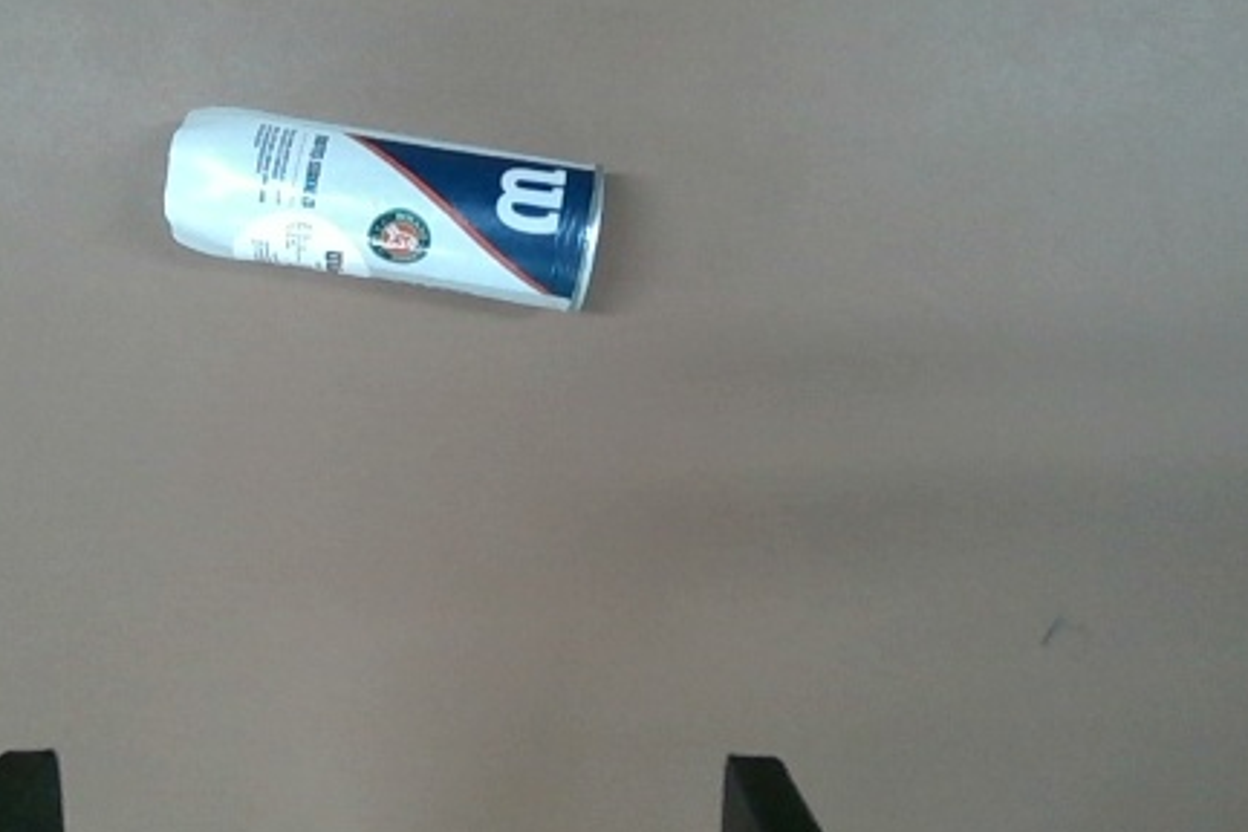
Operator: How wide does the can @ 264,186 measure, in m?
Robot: roughly 0.070 meters
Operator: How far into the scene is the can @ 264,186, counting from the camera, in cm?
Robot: roughly 53.5 centimeters
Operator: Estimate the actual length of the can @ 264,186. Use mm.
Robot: roughly 208 millimeters
